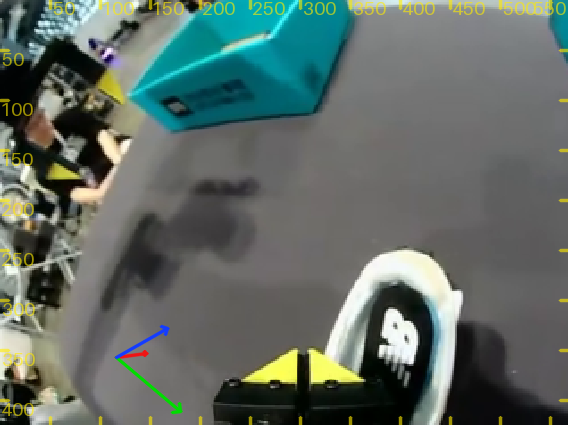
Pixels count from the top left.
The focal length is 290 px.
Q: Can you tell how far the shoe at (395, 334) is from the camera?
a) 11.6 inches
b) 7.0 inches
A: b
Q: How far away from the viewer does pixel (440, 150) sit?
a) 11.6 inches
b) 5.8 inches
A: a
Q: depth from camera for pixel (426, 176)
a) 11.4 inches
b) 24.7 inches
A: a
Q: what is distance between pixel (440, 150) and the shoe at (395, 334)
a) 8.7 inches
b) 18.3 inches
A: a
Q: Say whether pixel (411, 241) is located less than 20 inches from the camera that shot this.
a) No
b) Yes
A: b
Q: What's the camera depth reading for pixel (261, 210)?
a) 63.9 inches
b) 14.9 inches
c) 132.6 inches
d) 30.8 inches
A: b
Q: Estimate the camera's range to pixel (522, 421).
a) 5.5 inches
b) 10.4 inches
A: a
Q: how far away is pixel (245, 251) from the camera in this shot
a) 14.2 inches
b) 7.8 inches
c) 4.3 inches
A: a
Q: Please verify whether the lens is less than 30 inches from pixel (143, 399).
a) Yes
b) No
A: a
